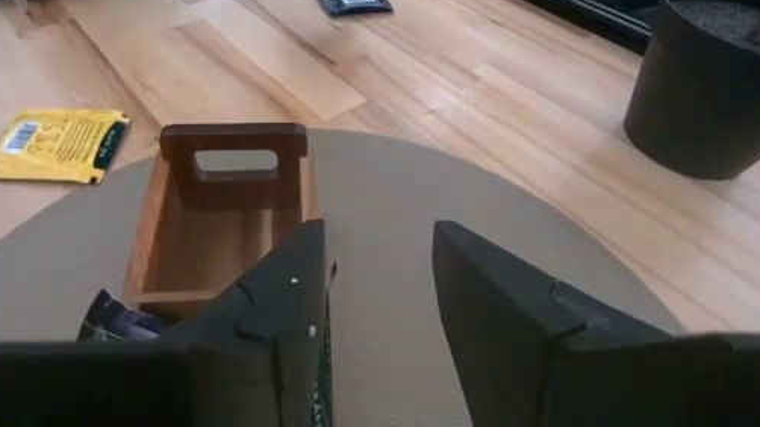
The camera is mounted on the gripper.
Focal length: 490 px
Operator: how far do the fingers have to go forward to get to the wooden tray @ [229, 200]
Robot: 14.1 cm
Operator: Looking at the image, does the yellow sachet @ [58, 144] sit to the right of the end effector? Yes or no?
Robot: No
Operator: How far is the wooden tray @ [229, 200] displaced sideways from the gripper fingers?
Robot: 6.8 cm left
